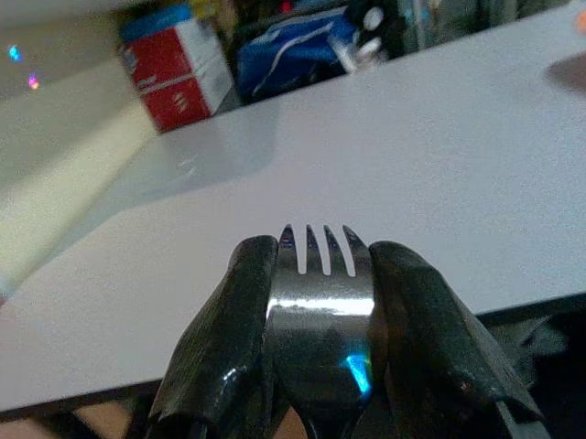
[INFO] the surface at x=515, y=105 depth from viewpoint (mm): 454
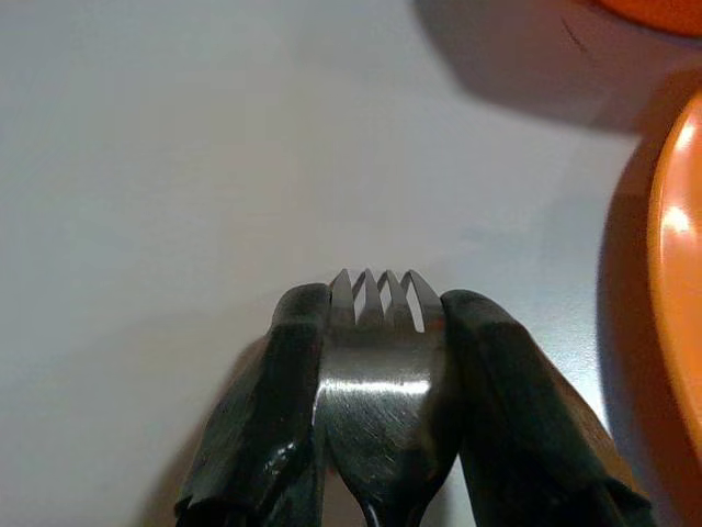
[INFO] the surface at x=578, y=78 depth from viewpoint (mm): 151
